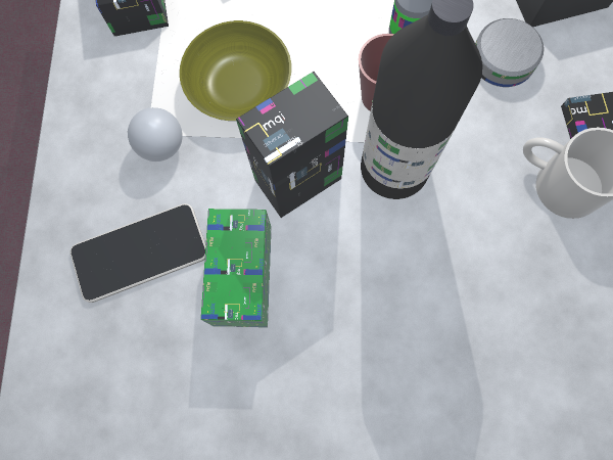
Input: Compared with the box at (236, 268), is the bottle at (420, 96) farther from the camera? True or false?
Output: false
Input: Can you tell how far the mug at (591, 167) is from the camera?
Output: 694 mm
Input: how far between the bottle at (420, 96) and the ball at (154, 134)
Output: 338 mm
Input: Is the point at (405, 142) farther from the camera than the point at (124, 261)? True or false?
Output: false
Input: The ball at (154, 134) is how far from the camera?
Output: 653 mm
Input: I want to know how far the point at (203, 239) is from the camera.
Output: 677 mm
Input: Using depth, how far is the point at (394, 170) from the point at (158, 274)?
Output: 308 mm
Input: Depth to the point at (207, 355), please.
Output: 644 mm
